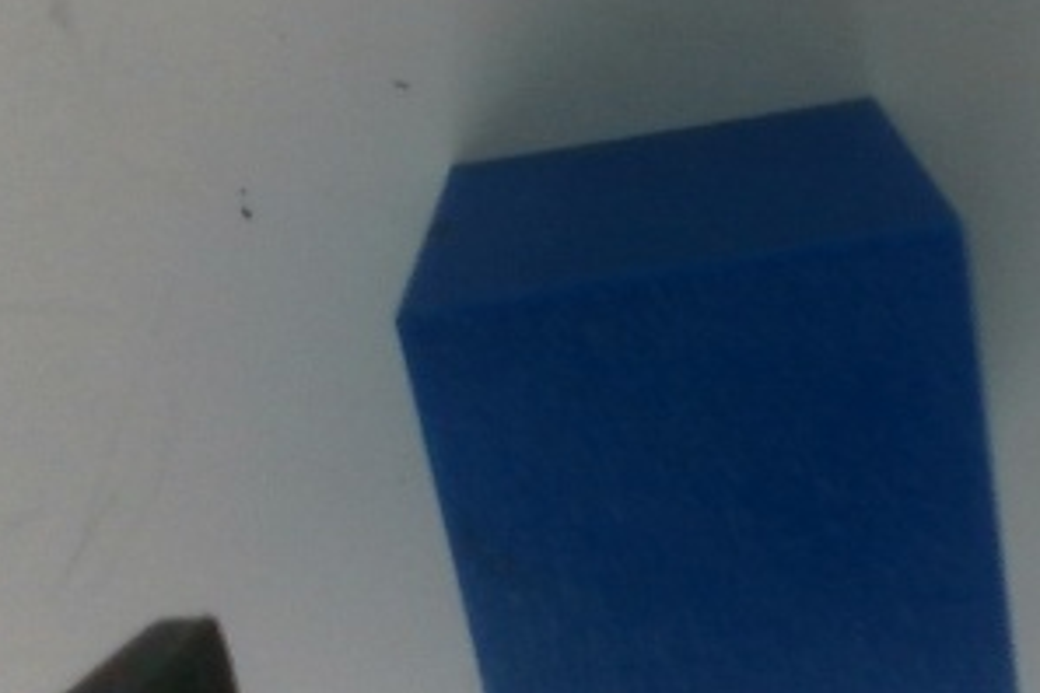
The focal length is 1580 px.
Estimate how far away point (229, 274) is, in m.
0.174
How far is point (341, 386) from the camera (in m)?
0.179
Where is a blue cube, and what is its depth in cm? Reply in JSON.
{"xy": [688, 316], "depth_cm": 12.7}
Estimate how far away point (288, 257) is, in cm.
17.4
